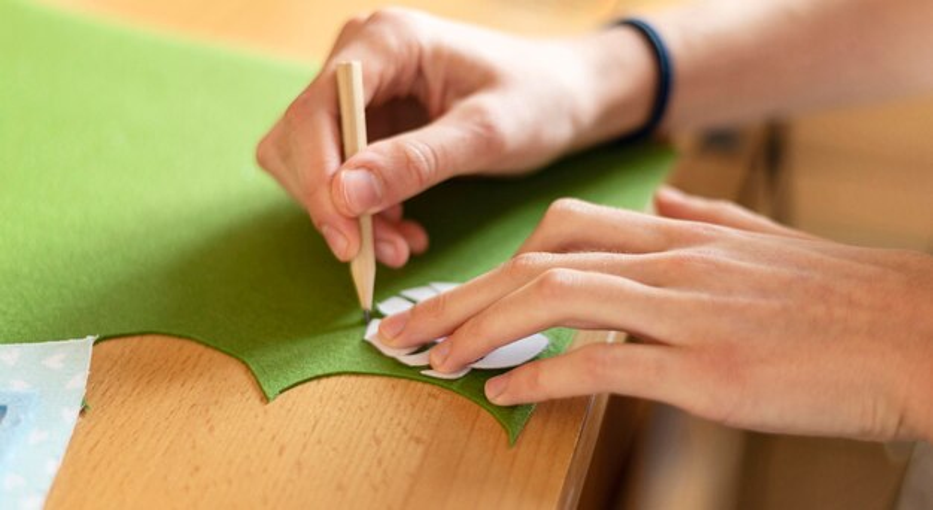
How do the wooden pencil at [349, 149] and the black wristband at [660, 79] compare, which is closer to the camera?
the wooden pencil

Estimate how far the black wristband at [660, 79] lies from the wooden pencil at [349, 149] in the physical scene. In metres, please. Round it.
0.17 metres

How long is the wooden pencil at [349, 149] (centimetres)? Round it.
8 centimetres

